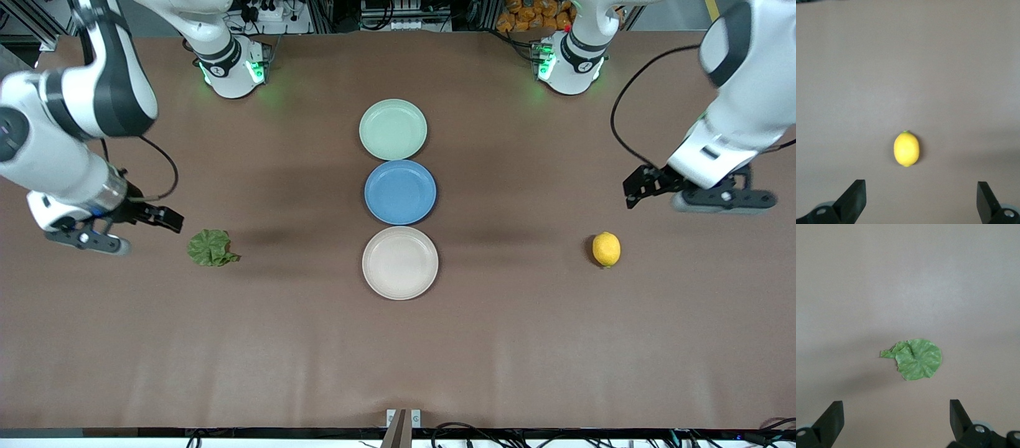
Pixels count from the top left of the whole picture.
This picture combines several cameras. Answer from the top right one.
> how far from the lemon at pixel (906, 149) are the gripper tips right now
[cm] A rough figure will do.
31 cm
